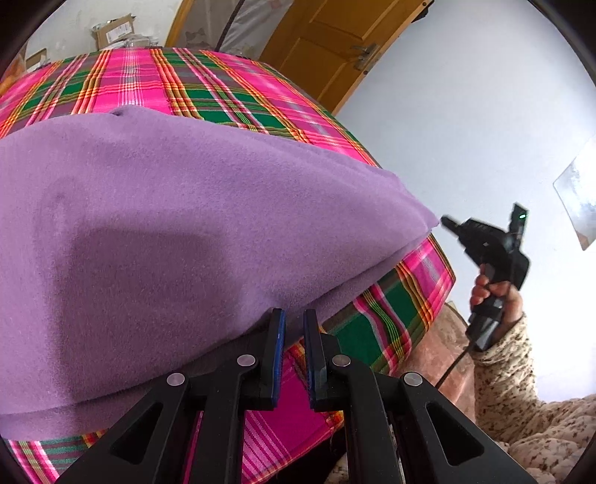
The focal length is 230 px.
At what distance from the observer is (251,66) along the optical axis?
43.4cm

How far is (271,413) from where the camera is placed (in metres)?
0.100

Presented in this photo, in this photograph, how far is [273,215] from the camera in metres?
0.144

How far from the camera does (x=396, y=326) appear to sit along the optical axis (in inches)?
6.94

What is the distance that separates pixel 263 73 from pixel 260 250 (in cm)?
52.4

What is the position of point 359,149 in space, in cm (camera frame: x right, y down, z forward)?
(11.3, -19.2, 37.2)

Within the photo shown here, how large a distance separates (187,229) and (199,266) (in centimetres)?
2.0

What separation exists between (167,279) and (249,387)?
65 millimetres

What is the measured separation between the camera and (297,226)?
0.499 feet

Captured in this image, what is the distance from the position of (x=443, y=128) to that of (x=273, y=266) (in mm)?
1256

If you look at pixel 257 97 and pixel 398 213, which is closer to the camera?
pixel 398 213

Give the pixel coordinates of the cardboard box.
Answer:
(114,31)

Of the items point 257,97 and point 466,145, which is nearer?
point 257,97

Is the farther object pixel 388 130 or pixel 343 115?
pixel 343 115

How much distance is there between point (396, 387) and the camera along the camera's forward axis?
2.53 inches

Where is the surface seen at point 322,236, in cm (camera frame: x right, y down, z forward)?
(1.8, -1.3, 16.1)

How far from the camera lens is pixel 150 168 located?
0.099 m

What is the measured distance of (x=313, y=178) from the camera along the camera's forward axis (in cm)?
16.7
